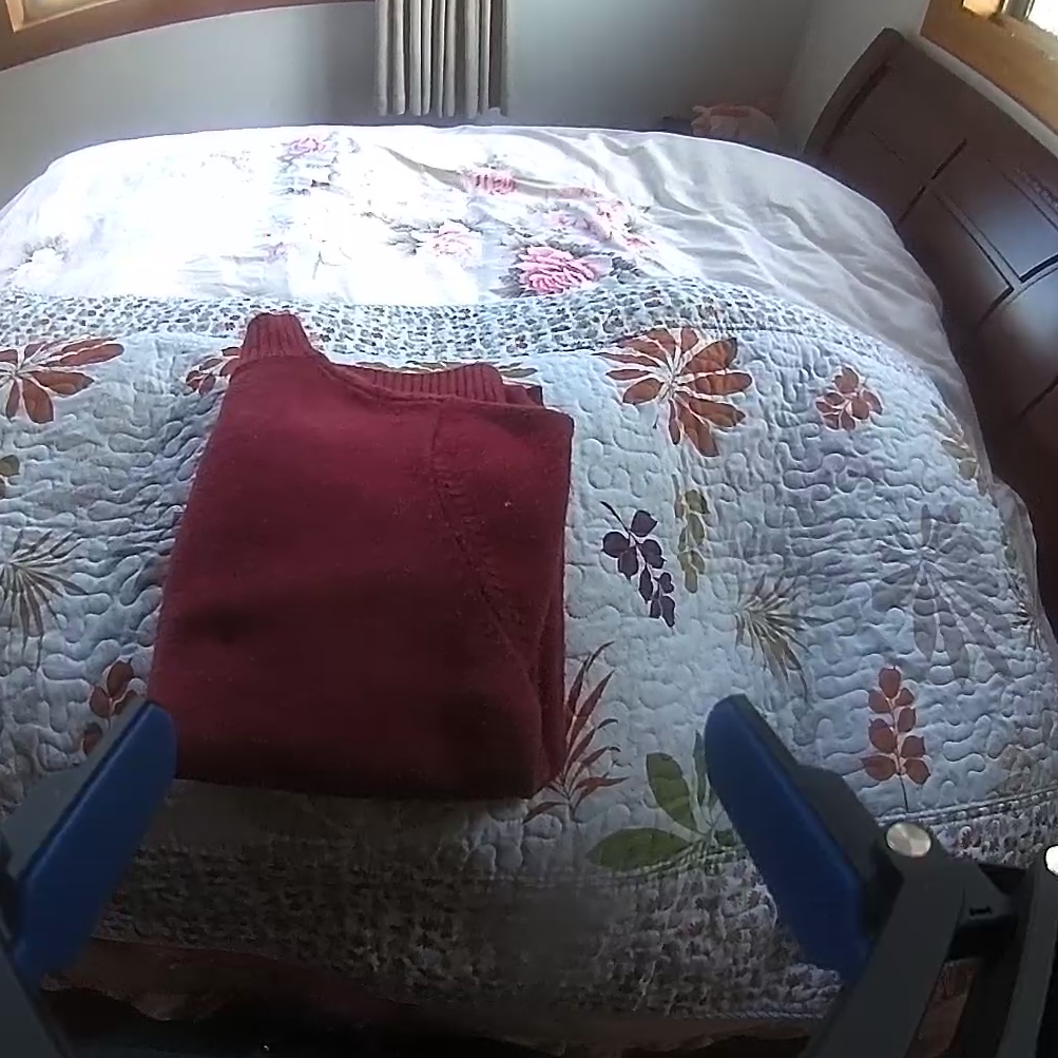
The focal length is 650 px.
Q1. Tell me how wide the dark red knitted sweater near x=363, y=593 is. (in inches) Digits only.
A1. 9.1

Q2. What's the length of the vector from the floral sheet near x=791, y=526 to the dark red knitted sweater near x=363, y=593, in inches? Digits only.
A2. 16.0

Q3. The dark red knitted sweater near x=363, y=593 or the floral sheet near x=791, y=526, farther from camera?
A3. floral sheet

